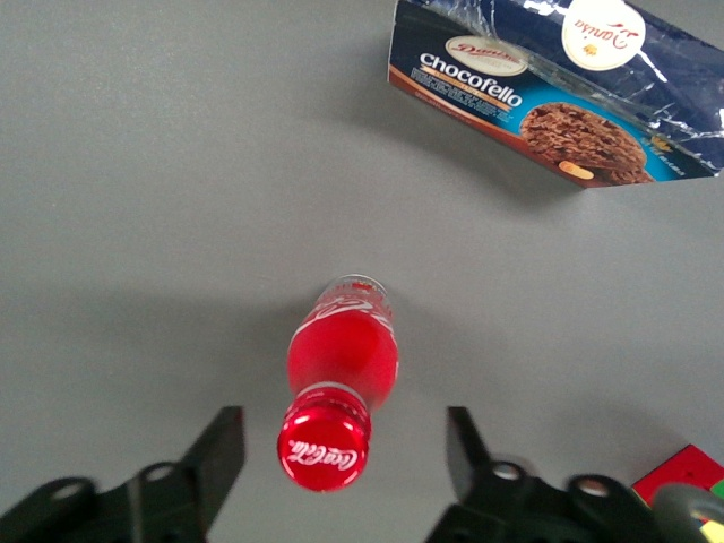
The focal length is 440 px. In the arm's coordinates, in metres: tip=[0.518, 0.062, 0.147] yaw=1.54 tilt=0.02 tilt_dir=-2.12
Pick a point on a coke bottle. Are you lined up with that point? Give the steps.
Coke bottle: pixel (341, 360)
Spot straight below the gripper: (339, 421)
Offset right in the image ≈ 0.000 m
Offset up in the image ≈ 0.020 m
Image right, in the arm's axes = (cos(yaw), sin(yaw)) = (cos(1.54), sin(1.54)) = (0.031, 1.000)
Image up, in the arm's axes = (-sin(yaw), cos(yaw)) = (-1.000, 0.031)
Move = offset right × image right + offset up × image up = 0.000 × (0.031, 1.000) + 0.020 × (-1.000, 0.031) = (-0.020, 0.001) m
Target = tip + move = (0.518, 0.062) + (-0.020, 0.001) = (0.498, 0.063) m
Length of the move = √((-0.020)² + 0.001²) = 0.02002 m
Lined up (within 0.02 m)? 0.02002 ≥ 0.02, so no
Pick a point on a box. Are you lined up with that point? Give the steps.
Box: pixel (552, 89)
Spot straight below the gripper: (339, 421)
Offset right in the image ≈ 0.098 m
Offset up in the image ≈ 0.130 m
Image right, in the arm's axes = (cos(yaw), sin(yaw)) = (cos(1.54), sin(1.54)) = (0.031, 1.000)
Image up, in the arm's axes = (-sin(yaw), cos(yaw)) = (-1.000, 0.031)
Move = offset right × image right + offset up × image up = 0.098 × (0.031, 1.000) + 0.130 × (-1.000, 0.031) = (-0.127, 0.102) m
Target = tip + move = (0.518, 0.062) + (-0.127, 0.102) = (0.391, 0.164) m
Length of the move = √((-0.127)² + 0.102²) = 0.163 m
Lined up (within 0.02 m)? 0.163 ≥ 0.02, so no
